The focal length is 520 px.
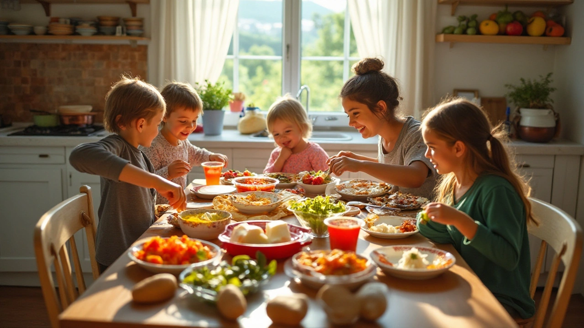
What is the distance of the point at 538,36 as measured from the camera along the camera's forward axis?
140 inches

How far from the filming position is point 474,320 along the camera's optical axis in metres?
1.04

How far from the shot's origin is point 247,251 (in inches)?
53.4

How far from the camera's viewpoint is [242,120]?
3.71 m

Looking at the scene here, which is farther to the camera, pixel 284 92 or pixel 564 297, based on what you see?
pixel 284 92

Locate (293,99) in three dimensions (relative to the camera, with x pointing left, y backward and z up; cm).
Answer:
(-1, -300, 38)

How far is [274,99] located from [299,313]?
3.20 m

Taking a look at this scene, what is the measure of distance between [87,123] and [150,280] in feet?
9.42

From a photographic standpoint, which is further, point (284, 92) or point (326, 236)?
point (284, 92)

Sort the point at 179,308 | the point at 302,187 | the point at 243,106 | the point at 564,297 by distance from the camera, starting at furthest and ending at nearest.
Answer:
the point at 243,106 > the point at 302,187 > the point at 564,297 > the point at 179,308

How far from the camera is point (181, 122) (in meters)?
2.46

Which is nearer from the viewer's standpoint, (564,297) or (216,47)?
(564,297)

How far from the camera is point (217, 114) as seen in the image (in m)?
3.59

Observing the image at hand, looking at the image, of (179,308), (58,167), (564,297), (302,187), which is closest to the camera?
(179,308)

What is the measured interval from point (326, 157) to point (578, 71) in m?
1.88

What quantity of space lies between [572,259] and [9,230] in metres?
3.33

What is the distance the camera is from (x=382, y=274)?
4.22 ft

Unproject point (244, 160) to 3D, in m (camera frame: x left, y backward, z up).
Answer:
(0.32, -3.46, 0.02)

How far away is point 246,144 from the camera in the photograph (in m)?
3.41

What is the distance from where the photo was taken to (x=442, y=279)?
1.26 m

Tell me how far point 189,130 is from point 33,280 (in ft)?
6.21

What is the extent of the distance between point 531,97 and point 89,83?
3.20 metres

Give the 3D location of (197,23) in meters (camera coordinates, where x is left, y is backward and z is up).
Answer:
(0.69, -3.76, 1.02)
